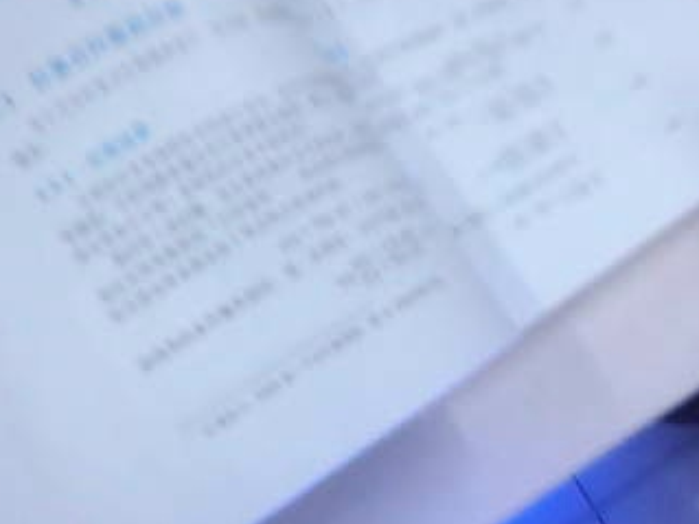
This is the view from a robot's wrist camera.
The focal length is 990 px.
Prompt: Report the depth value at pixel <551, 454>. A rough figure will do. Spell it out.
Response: Thirty centimetres

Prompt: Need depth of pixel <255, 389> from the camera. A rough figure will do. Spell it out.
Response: Twenty-three centimetres

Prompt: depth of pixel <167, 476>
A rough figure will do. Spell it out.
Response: Twenty-two centimetres

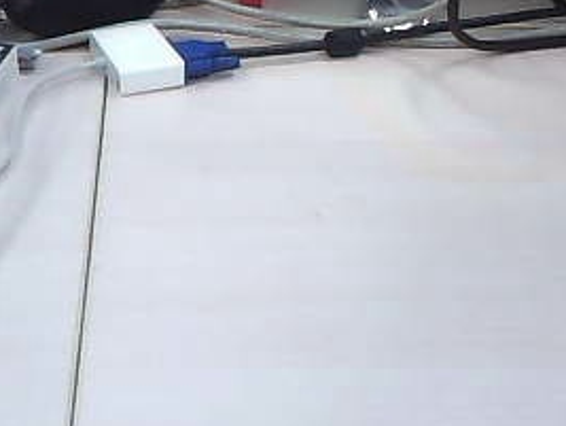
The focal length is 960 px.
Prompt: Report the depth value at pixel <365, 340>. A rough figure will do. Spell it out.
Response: Thirty-seven centimetres

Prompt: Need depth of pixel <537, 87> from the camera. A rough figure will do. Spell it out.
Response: Fifty-eight centimetres

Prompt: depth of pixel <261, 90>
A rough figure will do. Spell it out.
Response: Fifty-five centimetres

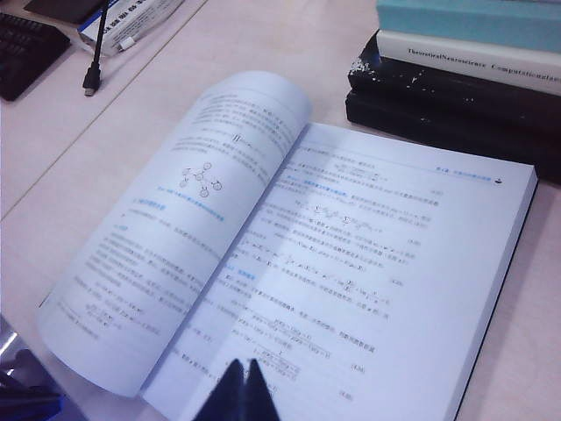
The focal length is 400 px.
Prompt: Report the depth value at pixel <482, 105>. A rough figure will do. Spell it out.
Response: Twenty-eight centimetres

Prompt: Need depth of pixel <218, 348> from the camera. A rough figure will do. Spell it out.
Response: Twenty-eight centimetres

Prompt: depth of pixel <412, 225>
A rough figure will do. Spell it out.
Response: Twenty-eight centimetres

